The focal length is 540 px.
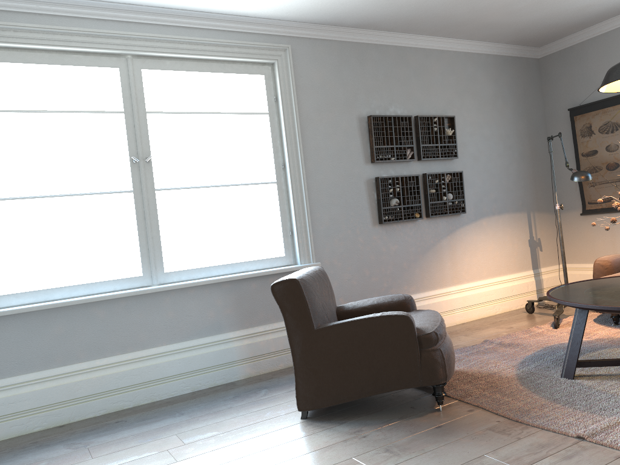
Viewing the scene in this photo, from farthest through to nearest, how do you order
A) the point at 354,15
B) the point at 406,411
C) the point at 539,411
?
1. the point at 354,15
2. the point at 406,411
3. the point at 539,411

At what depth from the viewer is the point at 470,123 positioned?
5.38 metres

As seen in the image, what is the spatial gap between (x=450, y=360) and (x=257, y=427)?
112cm

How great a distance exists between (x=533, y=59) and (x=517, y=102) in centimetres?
59

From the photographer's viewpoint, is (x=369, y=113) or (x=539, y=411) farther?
(x=369, y=113)

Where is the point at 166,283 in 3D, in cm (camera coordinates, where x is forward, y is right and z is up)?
(386, -103, -39)

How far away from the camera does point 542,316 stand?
4.97 meters

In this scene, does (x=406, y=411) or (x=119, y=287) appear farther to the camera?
(x=119, y=287)

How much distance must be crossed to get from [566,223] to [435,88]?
85.3 inches

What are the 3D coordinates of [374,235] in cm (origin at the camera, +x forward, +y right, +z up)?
(472, 57, -5)

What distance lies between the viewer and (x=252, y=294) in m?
4.12

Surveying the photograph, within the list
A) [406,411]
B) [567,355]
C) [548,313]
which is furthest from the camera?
[548,313]

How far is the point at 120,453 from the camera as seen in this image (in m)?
2.79

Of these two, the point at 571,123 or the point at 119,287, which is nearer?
the point at 119,287

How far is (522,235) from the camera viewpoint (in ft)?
18.6

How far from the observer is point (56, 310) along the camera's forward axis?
136 inches

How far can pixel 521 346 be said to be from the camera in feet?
12.7

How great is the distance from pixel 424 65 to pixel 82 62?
3.06 metres

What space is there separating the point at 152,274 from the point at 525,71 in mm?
4511

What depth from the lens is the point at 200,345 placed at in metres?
3.88

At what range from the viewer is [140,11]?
3776 mm

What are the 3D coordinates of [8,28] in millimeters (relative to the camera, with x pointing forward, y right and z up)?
(3386, -1904, 1267)

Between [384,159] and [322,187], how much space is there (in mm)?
698
